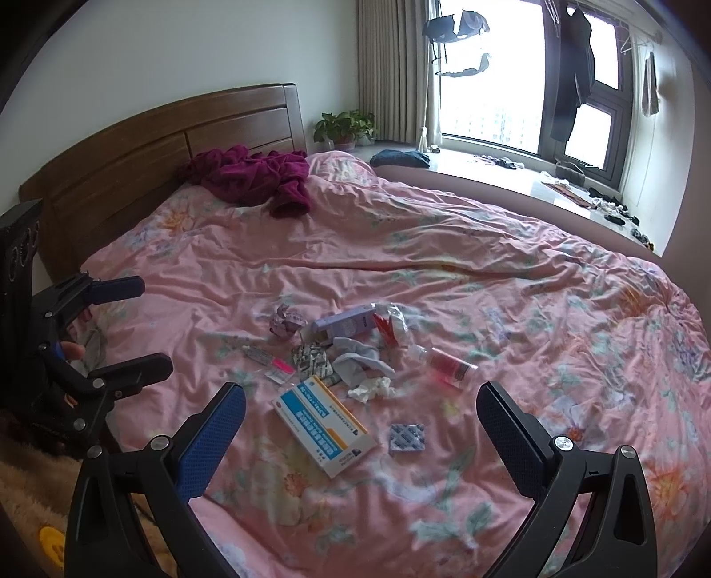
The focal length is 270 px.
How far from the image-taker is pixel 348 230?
2.602ft

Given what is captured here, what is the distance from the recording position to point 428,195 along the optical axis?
3.495 feet

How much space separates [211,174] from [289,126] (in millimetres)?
739

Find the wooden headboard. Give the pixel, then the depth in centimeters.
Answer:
(156, 151), 71.2 centimeters

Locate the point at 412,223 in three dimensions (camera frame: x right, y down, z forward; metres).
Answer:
(0.152, -0.235, 0.755)

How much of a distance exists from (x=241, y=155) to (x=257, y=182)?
0.538ft

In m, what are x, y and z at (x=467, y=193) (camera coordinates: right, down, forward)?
(0.535, -0.553, 1.204)

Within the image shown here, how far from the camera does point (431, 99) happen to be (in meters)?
1.557

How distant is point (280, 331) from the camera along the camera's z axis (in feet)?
1.550

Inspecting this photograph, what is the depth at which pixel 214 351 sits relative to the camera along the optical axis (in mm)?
472

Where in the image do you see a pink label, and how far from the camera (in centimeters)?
[447,363], 41.1 centimeters

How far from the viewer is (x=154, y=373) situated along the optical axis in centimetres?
12.1

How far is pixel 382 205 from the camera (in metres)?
0.803

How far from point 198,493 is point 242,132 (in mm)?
1405

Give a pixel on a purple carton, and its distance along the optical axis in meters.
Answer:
[345,327], 0.494 meters

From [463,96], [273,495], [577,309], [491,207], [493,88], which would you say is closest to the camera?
[273,495]

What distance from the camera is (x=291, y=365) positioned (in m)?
0.459

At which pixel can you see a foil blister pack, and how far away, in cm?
[407, 438], 35.3 cm

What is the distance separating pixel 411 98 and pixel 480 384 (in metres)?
2.098

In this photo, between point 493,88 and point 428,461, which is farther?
point 493,88

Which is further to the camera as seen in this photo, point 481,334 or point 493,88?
point 493,88

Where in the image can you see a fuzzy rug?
[27, 484]

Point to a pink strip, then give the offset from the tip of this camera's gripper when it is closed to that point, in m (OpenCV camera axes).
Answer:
(279, 366), offset (-0.142, 0.070, 0.328)
